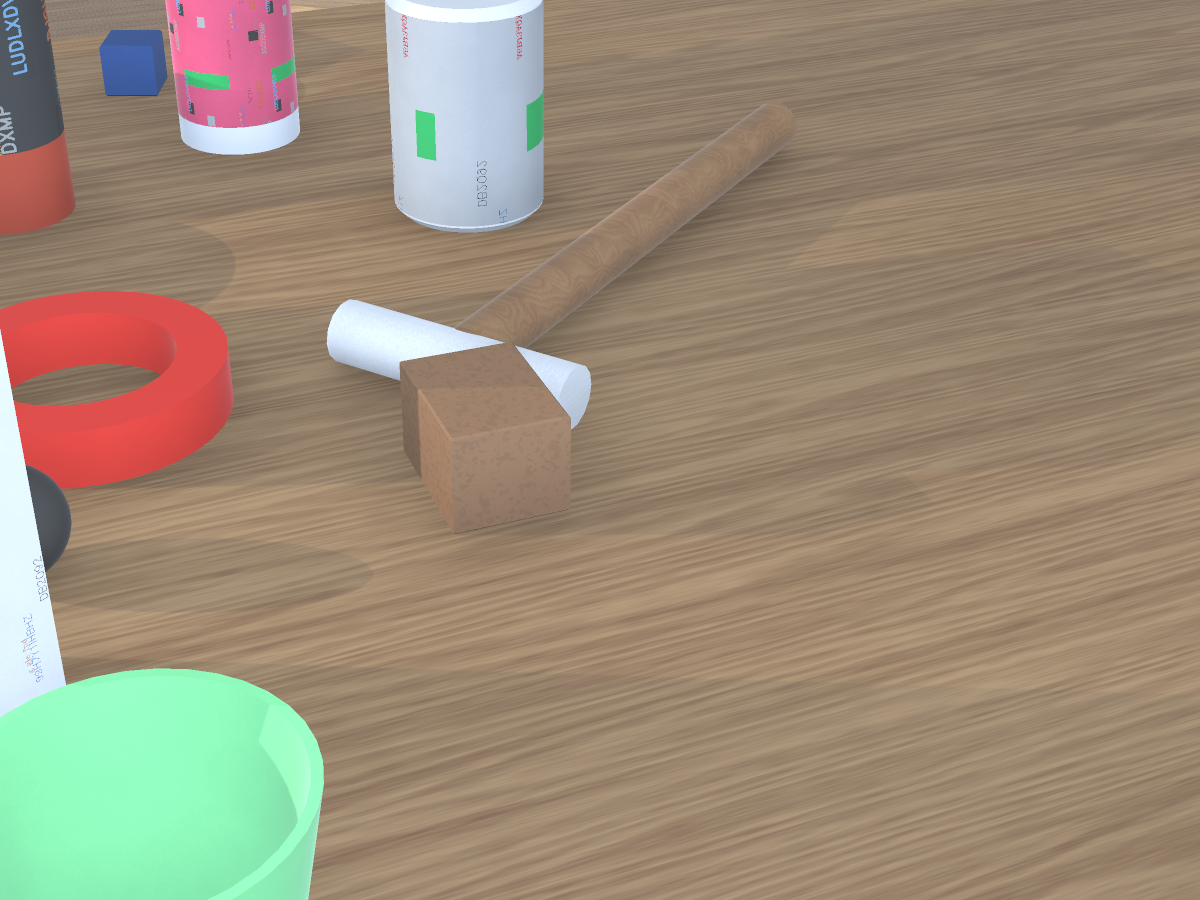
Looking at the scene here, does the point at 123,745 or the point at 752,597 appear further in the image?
the point at 752,597

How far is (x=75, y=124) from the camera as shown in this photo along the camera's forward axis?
0.958 metres

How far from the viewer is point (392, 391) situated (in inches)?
28.09

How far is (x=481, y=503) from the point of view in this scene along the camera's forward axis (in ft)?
2.046

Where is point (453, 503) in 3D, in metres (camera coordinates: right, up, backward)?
(-0.052, -0.019, -0.619)

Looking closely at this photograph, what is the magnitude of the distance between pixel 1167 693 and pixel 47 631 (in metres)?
0.346

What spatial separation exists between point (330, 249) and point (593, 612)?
30.8 cm

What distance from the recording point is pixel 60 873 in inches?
17.25

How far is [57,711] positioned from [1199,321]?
0.545 m

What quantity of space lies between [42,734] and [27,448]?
0.774ft

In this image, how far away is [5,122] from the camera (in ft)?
2.654

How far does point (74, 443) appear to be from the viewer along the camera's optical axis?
0.639 metres

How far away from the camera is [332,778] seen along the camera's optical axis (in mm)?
517

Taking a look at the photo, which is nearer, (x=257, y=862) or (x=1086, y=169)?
(x=257, y=862)

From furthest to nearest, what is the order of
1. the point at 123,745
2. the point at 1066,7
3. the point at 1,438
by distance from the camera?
the point at 1066,7 → the point at 1,438 → the point at 123,745

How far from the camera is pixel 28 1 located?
0.795 m

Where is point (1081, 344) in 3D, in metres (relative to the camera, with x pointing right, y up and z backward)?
(0.209, 0.046, -0.758)
